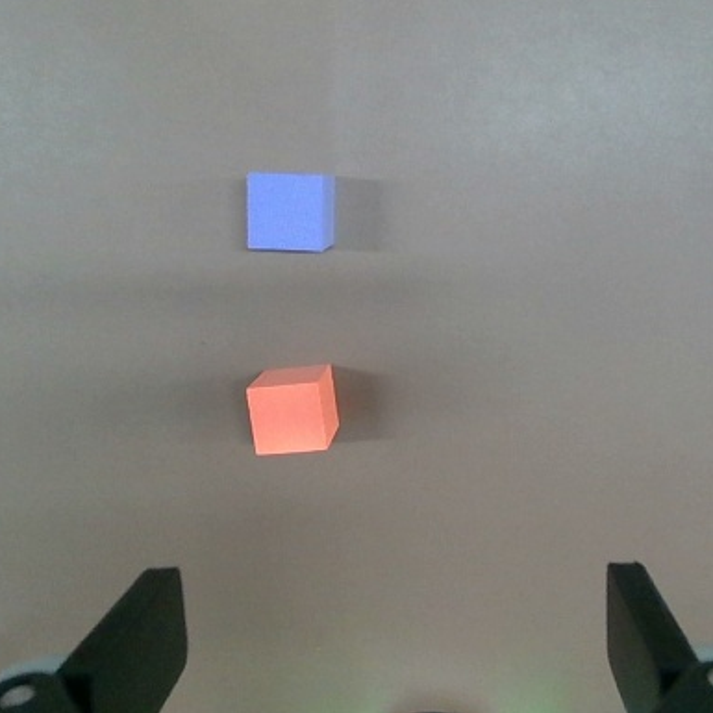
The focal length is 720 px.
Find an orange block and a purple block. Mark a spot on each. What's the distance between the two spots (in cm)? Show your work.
Orange block: pixel (291, 408), depth: about 60.2 cm
Purple block: pixel (291, 212), depth: about 57.0 cm
Difference in the image plane: about 16.0 cm
Depth difference = 60.2 - 57.0 = 3.2 cm
Total distance = sqrt(difference in the image plane^2 + depth difference^2) = sqrt(16.0^2 + 3.2^2) = 16.3 cm
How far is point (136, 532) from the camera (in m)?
0.701
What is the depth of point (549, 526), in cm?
68.4
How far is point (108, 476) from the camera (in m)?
0.689
